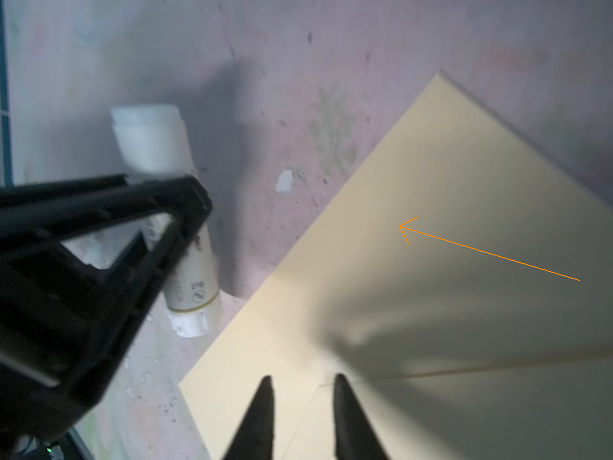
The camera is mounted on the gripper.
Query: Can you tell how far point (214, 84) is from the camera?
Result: about 14.9 cm
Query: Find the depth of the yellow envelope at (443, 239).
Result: about 9.0 cm
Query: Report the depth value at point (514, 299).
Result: about 8.0 cm
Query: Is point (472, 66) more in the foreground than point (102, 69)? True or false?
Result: true
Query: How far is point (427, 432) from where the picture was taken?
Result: about 9.4 cm
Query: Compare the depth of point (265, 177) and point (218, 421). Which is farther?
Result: point (218, 421)
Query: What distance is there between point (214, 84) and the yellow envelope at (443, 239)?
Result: about 14.0 cm
